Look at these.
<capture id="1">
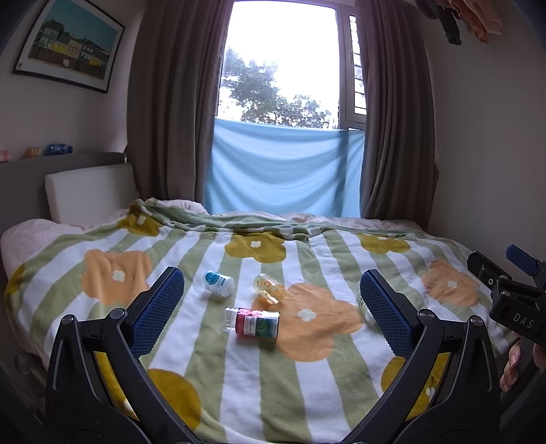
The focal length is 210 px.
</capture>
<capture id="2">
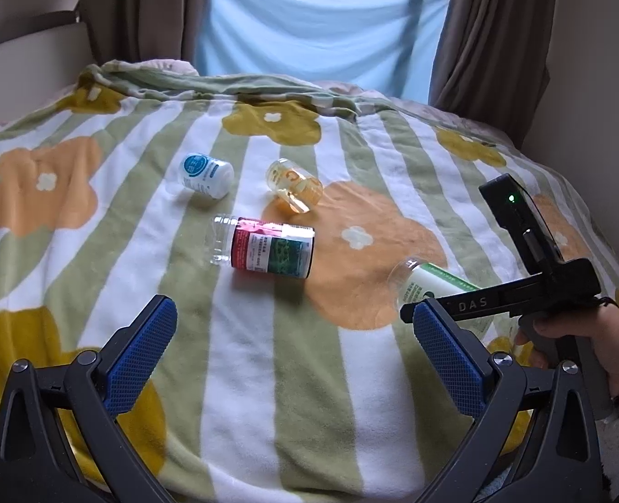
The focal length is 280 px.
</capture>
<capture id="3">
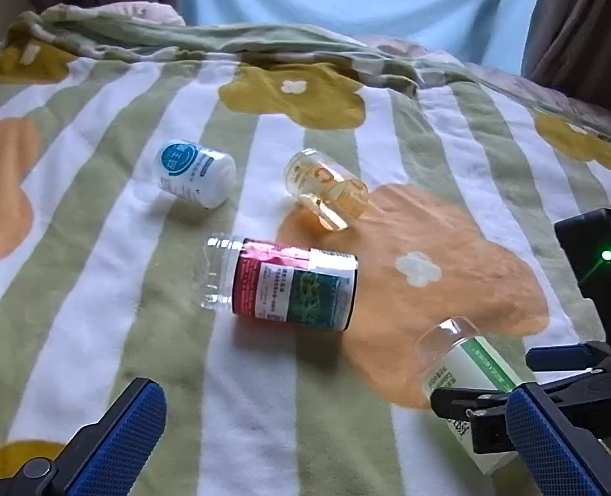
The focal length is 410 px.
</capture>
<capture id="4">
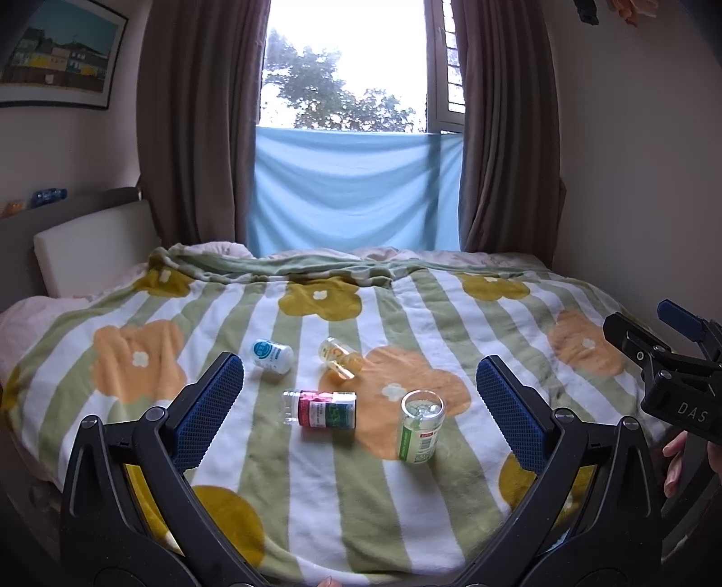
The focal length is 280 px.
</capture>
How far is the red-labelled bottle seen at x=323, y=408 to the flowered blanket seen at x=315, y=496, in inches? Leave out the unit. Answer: 5.5
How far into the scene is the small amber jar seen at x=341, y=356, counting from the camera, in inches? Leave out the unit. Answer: 20.1
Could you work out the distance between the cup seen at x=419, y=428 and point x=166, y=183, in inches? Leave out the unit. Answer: 51.8
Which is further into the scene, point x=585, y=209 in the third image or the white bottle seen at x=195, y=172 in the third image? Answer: point x=585, y=209 in the third image
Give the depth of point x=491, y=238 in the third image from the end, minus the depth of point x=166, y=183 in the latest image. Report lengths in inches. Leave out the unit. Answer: -20.7
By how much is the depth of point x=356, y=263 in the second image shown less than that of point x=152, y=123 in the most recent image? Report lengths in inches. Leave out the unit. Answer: 19.2
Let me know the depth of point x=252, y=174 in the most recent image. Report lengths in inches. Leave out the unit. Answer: 45.1
